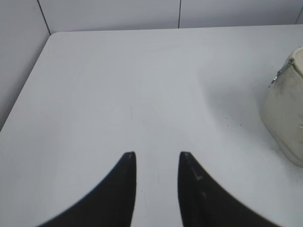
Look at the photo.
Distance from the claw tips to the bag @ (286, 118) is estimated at three hundred thirty-eight millimetres.
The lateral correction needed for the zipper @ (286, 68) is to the right.
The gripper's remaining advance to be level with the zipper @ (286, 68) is two hundred sixty-two millimetres.
